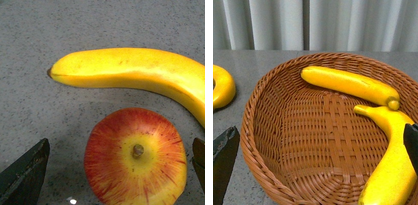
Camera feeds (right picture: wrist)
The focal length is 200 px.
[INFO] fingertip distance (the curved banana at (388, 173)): 152 millimetres
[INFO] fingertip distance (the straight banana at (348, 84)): 281 millimetres
